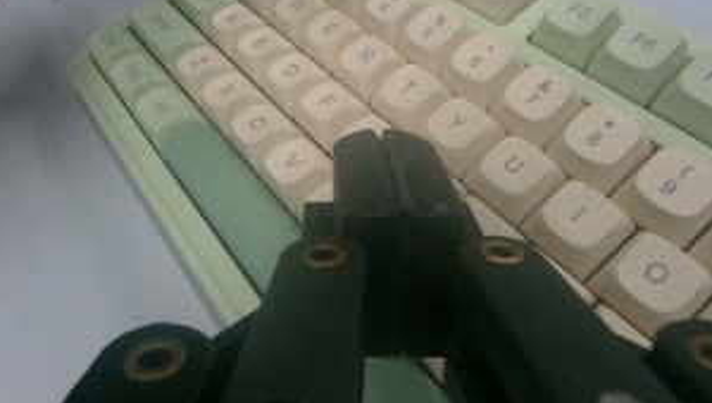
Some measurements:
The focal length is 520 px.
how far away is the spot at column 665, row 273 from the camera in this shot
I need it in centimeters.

~10.6 cm

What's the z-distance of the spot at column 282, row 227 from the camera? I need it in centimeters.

~13.2 cm

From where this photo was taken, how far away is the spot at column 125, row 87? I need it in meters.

~0.170 m

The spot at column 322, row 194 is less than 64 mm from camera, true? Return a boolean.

false

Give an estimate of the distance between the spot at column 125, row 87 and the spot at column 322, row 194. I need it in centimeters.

~8.7 cm

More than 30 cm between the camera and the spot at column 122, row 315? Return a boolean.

false

